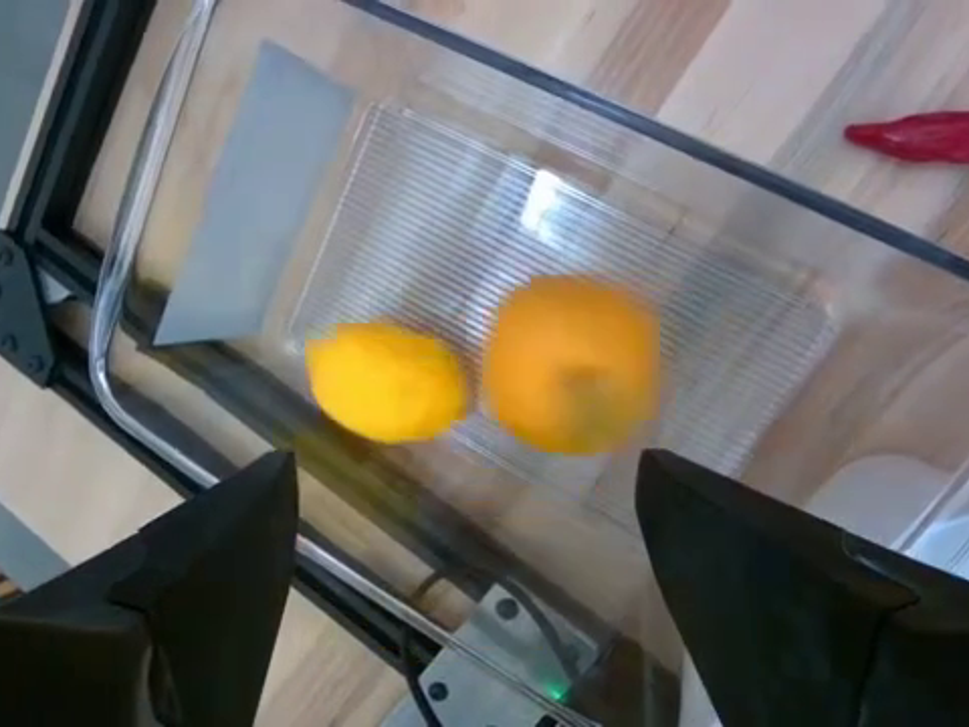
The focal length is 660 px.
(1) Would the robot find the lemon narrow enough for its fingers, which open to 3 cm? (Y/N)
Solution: N
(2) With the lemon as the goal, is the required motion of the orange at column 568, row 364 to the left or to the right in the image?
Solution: left
